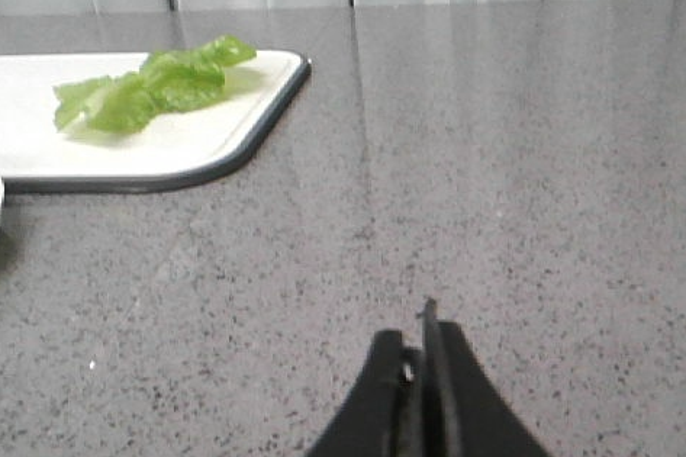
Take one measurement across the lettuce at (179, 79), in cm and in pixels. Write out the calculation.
Real size ≈ 13.6 cm
Edge pixels: (55, 123), (256, 53)
Apparent size = √((256 − 55)² + (123 − 53)²) = 213 px
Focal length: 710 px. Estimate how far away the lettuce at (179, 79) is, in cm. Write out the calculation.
Depth = focal length × real size / apparent size = 710 × 13.6 / 213 = 45.3 cm
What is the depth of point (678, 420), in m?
0.219
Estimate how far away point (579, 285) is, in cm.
28.4
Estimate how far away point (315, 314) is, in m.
0.274
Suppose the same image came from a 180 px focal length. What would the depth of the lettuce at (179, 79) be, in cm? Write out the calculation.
Depth = focal length × real size / apparent size = 180 × 13.6 / 213 = 11.5 cm
